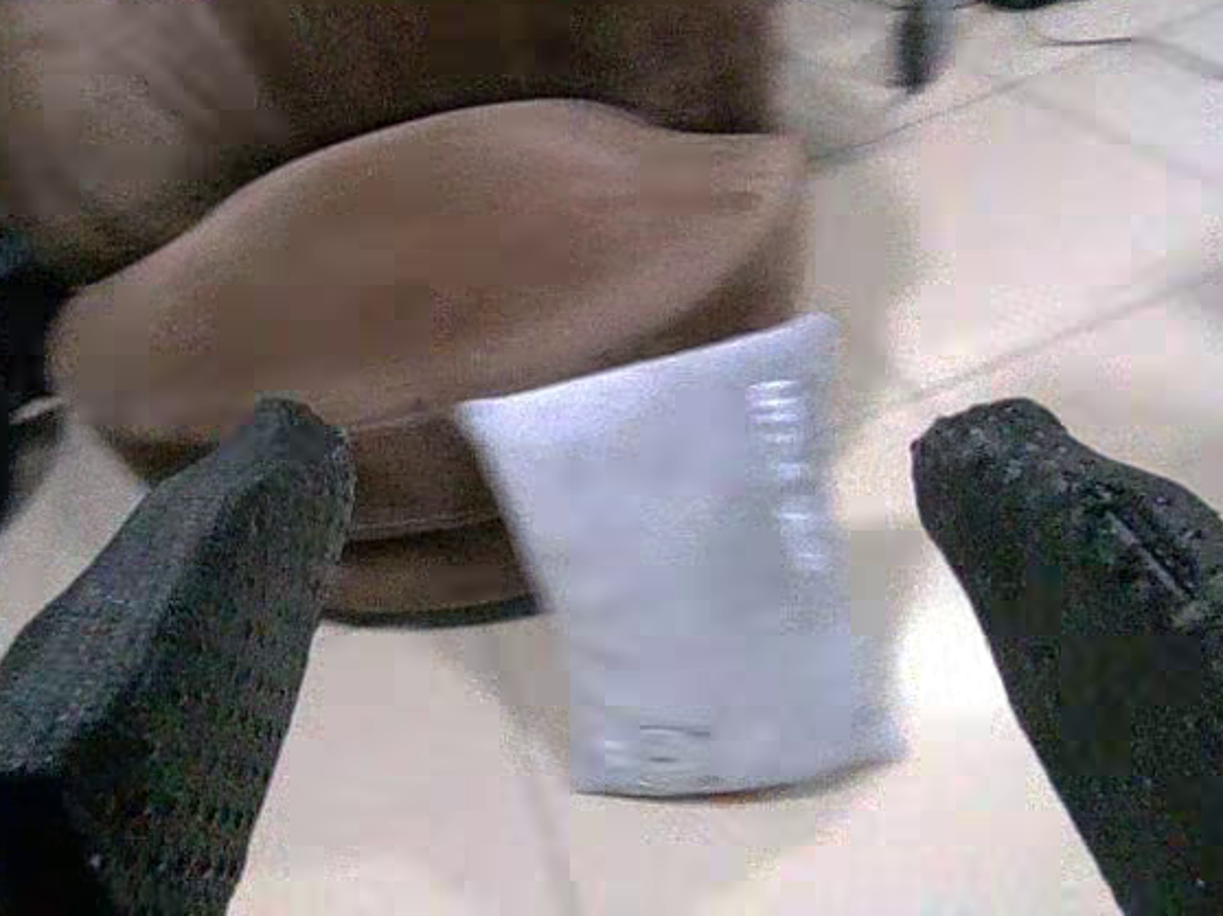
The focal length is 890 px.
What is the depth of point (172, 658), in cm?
6.5
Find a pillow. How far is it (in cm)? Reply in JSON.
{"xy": [693, 557], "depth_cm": 65.9}
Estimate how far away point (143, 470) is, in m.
0.843
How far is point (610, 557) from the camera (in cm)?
66.9
